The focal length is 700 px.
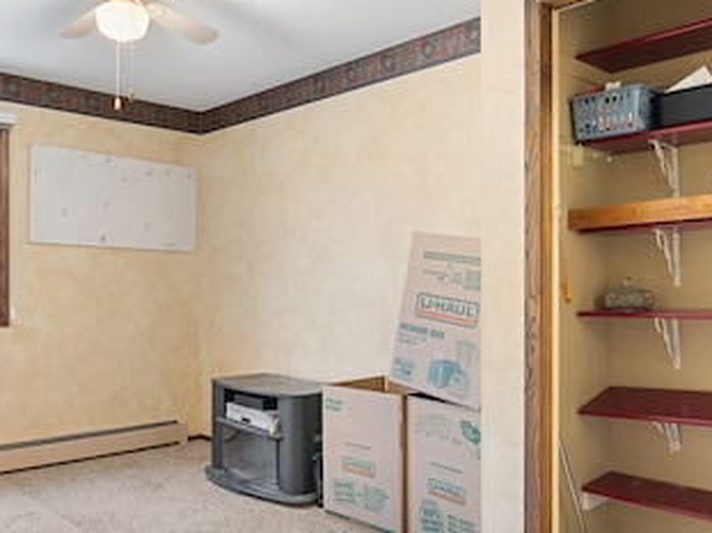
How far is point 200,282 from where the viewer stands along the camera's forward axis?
16.9 ft

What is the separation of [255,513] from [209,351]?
5.82ft

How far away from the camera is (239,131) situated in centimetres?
488

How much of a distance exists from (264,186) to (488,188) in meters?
2.41

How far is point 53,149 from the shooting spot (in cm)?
433

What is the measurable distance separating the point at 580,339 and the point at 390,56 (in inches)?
75.3

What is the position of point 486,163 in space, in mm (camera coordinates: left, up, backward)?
(-442, 360, -2580)

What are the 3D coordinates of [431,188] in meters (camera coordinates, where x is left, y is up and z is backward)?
(-0.37, 0.40, -3.80)

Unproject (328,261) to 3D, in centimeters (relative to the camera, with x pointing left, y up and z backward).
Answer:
(19, 2, -430)

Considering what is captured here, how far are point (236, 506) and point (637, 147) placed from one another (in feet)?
8.23

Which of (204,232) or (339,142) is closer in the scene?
(339,142)

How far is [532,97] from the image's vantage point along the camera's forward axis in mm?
2452

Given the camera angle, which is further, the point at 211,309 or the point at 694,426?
the point at 211,309

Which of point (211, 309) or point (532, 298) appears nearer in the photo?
point (532, 298)

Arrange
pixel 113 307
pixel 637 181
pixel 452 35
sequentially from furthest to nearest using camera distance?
pixel 113 307, pixel 452 35, pixel 637 181

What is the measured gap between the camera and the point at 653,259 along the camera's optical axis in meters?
3.03

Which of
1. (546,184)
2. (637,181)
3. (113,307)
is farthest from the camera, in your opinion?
(113,307)

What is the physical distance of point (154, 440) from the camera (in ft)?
15.5

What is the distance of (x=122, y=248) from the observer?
4.68 metres

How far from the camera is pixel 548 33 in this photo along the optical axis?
8.24 ft

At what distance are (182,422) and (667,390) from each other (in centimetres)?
318

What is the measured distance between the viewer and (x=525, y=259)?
8.04ft

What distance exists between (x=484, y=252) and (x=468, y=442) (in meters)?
0.87
